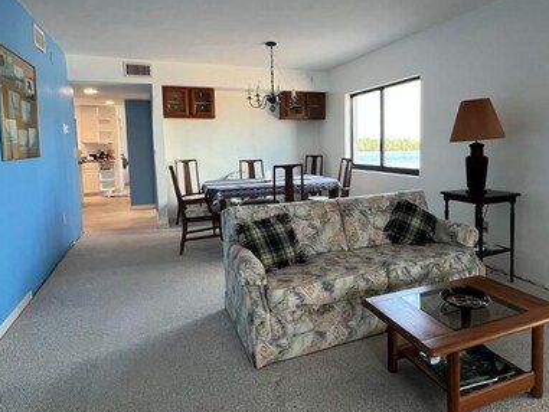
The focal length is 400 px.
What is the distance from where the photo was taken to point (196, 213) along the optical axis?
4777mm

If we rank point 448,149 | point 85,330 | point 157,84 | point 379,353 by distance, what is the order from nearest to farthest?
point 379,353, point 85,330, point 448,149, point 157,84

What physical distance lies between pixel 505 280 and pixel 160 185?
4.67m

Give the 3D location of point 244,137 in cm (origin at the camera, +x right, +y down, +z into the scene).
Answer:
(-47, -117, 679)

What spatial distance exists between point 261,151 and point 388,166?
2.39 meters

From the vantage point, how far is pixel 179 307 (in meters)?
3.19

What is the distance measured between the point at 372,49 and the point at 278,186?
2.21 meters

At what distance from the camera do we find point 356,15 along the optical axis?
3.67 metres

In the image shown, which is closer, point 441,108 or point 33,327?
point 33,327

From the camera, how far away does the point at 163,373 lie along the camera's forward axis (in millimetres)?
2308

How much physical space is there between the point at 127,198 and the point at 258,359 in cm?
797

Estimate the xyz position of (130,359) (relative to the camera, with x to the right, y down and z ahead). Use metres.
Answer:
(-0.80, 0.87, 2.49)

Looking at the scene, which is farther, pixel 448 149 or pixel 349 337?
pixel 448 149

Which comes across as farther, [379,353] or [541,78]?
[541,78]

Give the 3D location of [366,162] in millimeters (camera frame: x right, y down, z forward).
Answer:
(1418, -677, 5918)

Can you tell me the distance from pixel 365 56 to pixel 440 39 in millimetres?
1550

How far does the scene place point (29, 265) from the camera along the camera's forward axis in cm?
349

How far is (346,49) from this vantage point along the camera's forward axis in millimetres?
5075

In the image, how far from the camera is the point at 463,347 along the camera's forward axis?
5.10 feet

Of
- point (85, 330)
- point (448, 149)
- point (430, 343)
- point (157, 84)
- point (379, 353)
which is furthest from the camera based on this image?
point (157, 84)

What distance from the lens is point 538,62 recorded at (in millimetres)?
2919

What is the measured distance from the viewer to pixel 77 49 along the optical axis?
17.1 ft

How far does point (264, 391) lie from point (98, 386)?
33.6 inches
